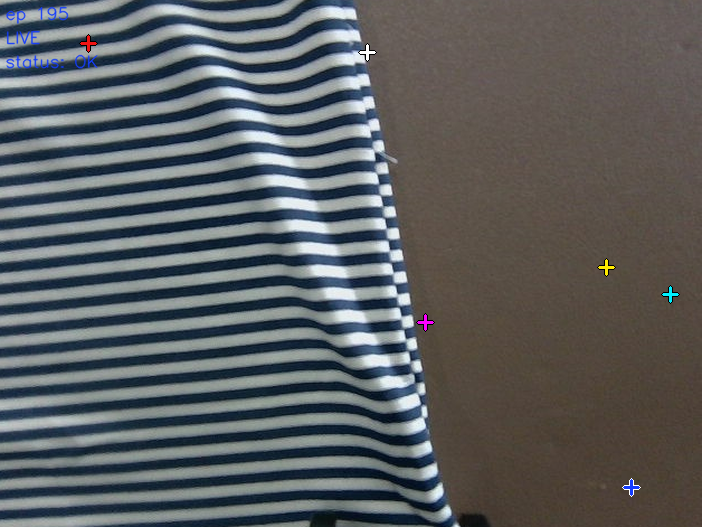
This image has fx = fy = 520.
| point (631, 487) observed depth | 5.8in. |
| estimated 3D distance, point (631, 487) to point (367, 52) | 5.8in. |
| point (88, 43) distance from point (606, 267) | 6.5in. |
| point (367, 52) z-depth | 5.9in. |
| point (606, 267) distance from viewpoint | 5.8in. |
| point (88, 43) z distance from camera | 6.1in. |
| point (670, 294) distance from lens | 5.8in. |
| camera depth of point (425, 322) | 5.9in. |
